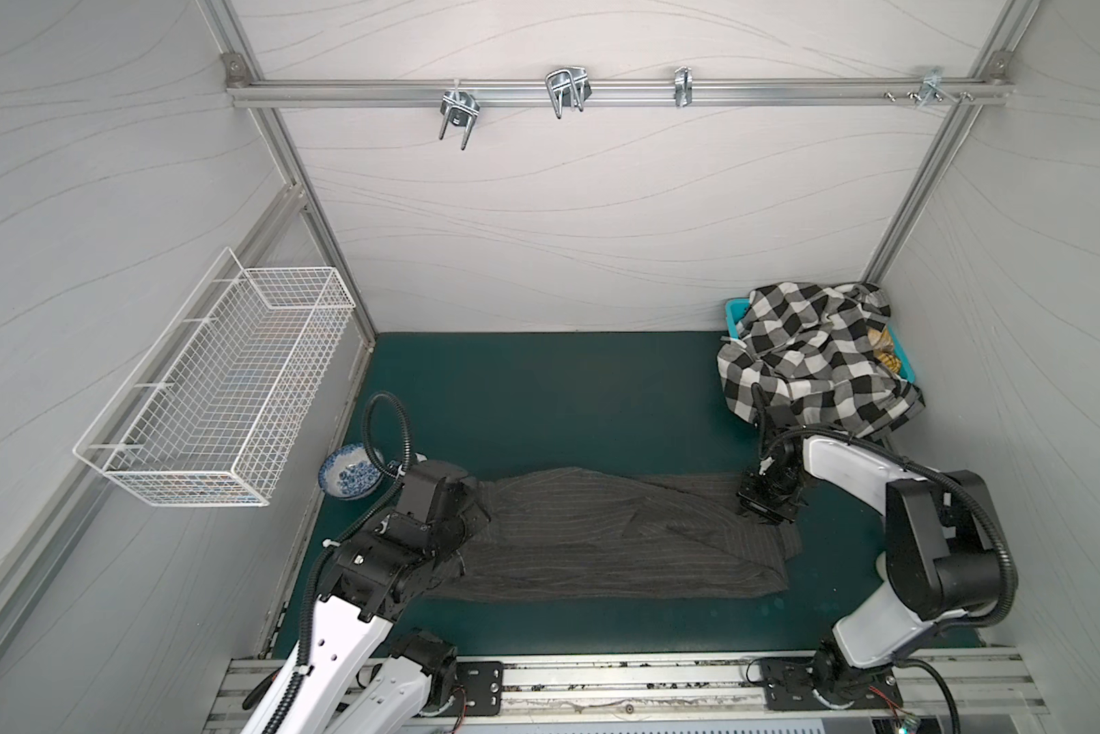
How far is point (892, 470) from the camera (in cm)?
54.7
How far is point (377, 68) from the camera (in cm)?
82.8
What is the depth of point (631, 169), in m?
0.944
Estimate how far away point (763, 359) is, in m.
1.068
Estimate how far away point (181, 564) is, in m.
0.687
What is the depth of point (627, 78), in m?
0.827
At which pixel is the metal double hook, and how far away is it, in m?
(569, 89), 0.791 m
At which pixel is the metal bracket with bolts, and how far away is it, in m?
(929, 87), 0.791 m
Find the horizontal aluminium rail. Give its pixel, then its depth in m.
(241, 91), 0.792 m
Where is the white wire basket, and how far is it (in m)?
(207, 419), 0.687 m
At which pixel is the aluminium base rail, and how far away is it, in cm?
(637, 689), 76.3 cm
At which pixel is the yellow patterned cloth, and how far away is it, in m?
(878, 339), 1.081 m
